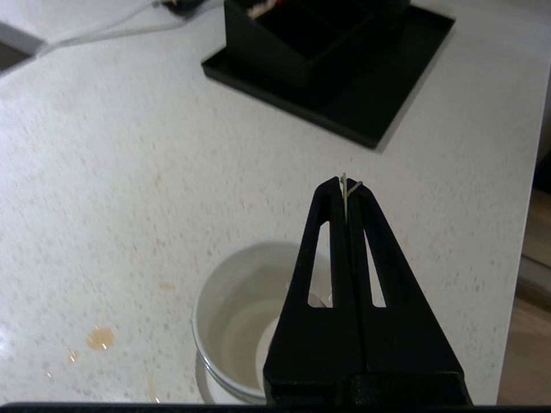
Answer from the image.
pixel of the cup = (235, 320)
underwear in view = False.
